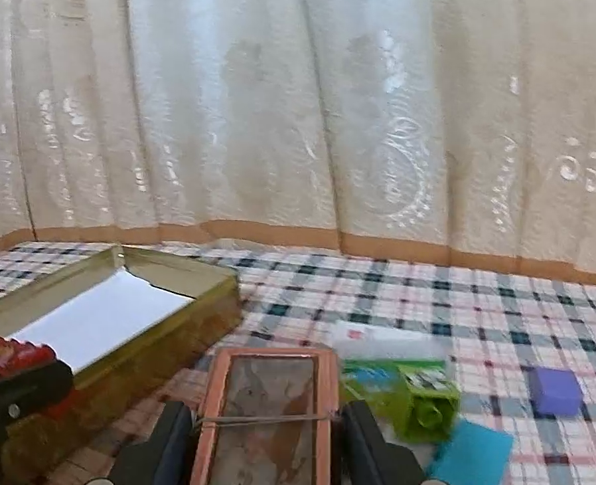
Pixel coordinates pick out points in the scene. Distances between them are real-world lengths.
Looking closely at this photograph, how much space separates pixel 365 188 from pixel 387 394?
1.084ft

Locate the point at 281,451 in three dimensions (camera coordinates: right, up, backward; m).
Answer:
(-0.004, -0.054, -0.096)

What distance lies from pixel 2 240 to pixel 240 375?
0.839 m

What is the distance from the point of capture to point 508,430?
24.0 centimetres

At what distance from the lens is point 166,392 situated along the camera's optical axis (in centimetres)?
28.7

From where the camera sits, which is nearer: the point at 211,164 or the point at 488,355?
the point at 488,355

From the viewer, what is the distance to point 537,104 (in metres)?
0.417

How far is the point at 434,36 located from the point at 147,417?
0.504 m

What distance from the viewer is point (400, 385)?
0.226 m

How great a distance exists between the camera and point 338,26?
466 mm

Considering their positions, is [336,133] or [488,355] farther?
[336,133]

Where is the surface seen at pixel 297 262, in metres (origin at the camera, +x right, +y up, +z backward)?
(-0.001, -0.026, -0.540)

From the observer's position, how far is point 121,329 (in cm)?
36.9

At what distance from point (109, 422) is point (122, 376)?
0.036 meters

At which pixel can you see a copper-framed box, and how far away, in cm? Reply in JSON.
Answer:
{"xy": [263, 450], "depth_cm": 9.7}

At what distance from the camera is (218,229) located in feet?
2.034

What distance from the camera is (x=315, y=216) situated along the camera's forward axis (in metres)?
0.561

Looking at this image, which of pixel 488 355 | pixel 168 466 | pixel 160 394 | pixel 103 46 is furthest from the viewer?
pixel 103 46
